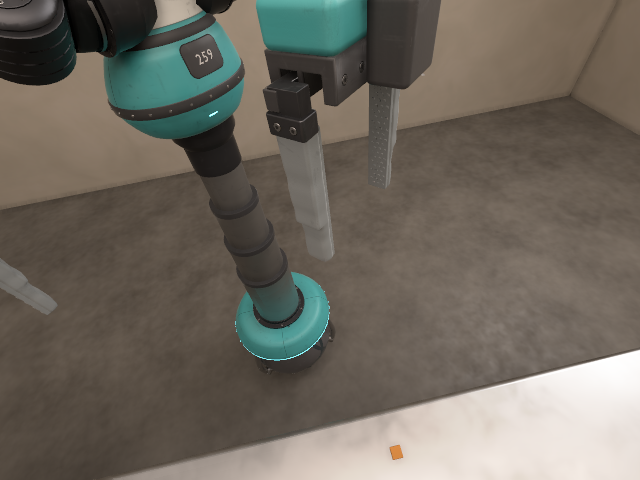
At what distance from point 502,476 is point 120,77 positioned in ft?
2.526

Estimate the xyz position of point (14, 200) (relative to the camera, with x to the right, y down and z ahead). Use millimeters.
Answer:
(-2413, -312, 2384)

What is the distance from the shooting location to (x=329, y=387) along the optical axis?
1294mm

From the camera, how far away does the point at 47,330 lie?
1633mm

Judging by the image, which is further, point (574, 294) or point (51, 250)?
point (51, 250)

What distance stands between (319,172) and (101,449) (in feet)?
5.433

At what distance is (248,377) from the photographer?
135.8 centimetres

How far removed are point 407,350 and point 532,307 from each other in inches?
25.21

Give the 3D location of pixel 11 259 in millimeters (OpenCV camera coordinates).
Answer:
(-2073, 131, 2028)

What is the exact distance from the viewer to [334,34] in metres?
0.115

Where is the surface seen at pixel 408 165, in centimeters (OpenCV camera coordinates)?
(65.4, -55.1, 223.2)

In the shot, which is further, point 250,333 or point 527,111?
point 527,111

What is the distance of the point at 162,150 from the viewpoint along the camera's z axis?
231.2cm

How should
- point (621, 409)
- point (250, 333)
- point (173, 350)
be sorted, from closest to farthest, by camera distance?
point (621, 409) → point (250, 333) → point (173, 350)

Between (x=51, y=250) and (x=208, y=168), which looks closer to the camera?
(x=208, y=168)

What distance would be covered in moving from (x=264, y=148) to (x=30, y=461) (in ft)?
7.156

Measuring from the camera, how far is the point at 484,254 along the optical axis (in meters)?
1.651

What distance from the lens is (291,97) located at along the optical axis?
0.419 ft

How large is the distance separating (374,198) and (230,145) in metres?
1.538

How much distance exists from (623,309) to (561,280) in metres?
0.250

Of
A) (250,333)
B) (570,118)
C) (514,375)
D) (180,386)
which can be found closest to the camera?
(250,333)

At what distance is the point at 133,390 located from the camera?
1.375 meters

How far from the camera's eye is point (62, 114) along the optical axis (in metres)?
2.005
